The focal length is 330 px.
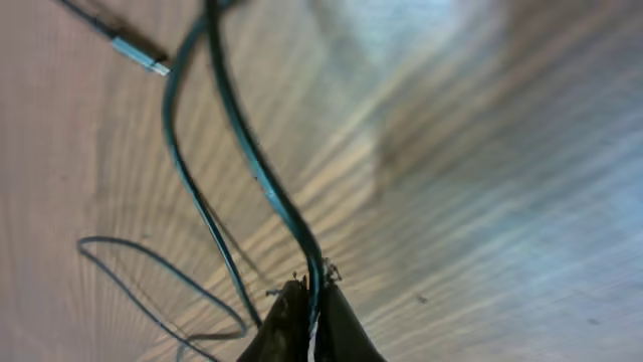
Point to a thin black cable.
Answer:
(262,181)

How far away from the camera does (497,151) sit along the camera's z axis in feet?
0.392

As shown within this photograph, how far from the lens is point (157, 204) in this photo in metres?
0.224

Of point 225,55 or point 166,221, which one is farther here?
point 166,221

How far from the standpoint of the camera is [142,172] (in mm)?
213

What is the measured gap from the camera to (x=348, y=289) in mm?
188

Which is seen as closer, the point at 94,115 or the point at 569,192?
the point at 569,192

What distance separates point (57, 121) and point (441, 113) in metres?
0.249

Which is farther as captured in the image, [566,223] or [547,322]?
[547,322]

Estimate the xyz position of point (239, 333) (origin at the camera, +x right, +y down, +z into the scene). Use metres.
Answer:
(-0.065, 0.127, 0.267)

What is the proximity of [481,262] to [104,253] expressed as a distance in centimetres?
31.0

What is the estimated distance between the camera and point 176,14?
0.476 feet

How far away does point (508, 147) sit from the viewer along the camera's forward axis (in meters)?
0.117

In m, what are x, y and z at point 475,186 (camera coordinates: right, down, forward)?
(0.062, 0.003, 0.129)

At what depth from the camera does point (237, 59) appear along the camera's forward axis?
144 millimetres

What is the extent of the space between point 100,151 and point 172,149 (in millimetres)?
70

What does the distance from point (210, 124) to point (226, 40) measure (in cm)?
4.5

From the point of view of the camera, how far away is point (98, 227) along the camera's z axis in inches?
10.85
